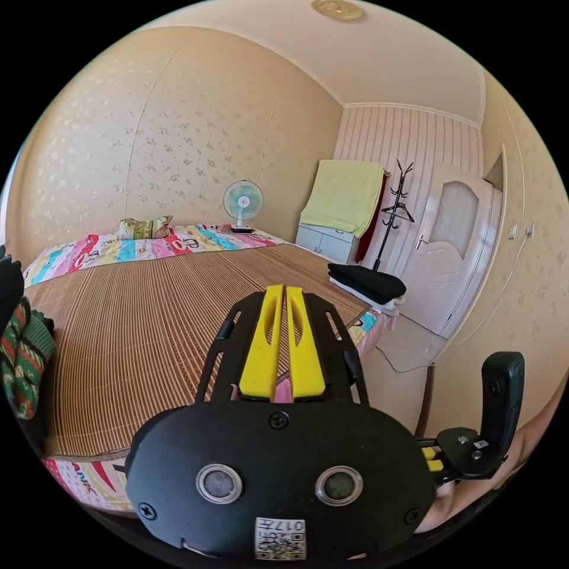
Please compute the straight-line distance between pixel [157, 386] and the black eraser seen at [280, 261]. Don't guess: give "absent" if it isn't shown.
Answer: absent
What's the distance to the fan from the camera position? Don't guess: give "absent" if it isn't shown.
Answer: 6 ft
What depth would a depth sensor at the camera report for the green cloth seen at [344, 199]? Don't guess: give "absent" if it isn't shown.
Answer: 8 ft
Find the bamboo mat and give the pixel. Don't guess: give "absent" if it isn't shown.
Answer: [148, 319]
